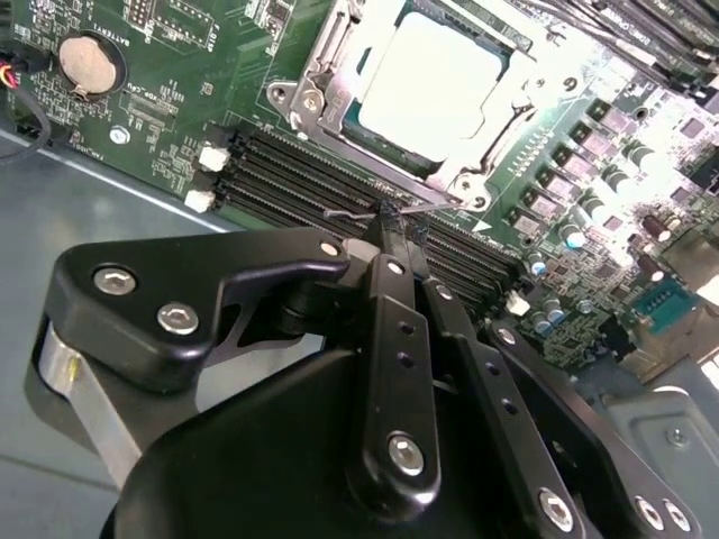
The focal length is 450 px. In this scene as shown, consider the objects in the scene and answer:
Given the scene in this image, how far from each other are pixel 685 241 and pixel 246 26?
0.20 metres

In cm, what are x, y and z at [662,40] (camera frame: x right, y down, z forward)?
(10.6, -7.9, 15.4)

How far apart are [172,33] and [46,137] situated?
0.204ft

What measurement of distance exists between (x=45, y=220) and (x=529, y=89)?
0.591 ft

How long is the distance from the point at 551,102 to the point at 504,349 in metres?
0.11

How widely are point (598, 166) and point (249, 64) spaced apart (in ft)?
0.47

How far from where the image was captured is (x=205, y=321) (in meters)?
0.07

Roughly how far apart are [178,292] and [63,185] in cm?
13.3

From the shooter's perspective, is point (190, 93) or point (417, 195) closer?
point (190, 93)

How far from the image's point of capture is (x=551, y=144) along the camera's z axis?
0.18 m

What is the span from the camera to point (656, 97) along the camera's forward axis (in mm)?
166

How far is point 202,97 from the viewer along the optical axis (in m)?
0.17

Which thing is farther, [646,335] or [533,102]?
[646,335]

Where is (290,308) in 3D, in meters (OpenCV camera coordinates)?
(-0.016, 0.010, 0.107)

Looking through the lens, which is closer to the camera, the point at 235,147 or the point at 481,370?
the point at 481,370

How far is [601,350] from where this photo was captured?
0.23 m

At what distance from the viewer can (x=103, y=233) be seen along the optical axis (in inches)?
6.53

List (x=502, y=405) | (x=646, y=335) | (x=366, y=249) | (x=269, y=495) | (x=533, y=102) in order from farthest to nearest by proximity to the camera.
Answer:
(x=646, y=335) → (x=533, y=102) → (x=366, y=249) → (x=502, y=405) → (x=269, y=495)

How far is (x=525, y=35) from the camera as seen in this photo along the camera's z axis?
154mm

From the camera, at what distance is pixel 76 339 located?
0.228 ft

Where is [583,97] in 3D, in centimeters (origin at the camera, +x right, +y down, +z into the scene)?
(8.5, -6.4, 16.7)

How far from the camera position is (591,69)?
0.528ft

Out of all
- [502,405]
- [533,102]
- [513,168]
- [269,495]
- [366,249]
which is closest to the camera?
[269,495]
